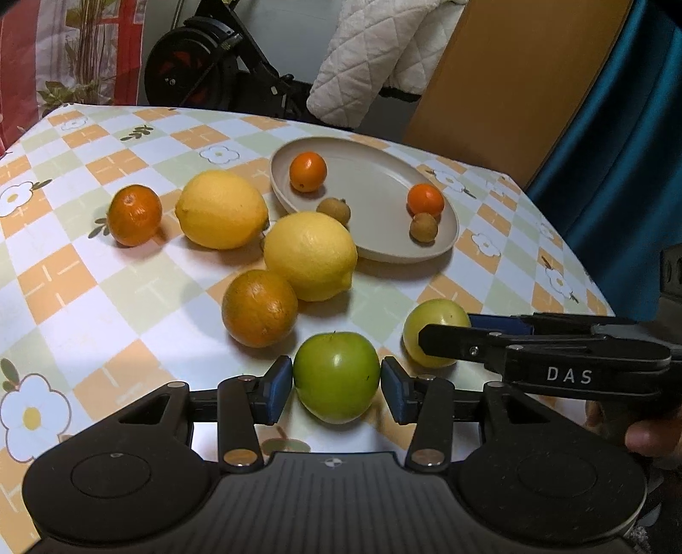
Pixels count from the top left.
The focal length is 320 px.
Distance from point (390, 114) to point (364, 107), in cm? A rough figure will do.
43 cm
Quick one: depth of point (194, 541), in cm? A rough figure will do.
4 cm
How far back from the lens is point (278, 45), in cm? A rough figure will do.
102 cm
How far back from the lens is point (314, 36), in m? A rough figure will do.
0.97 m
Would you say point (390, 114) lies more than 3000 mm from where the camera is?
No
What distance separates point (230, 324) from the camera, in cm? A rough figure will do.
16 cm
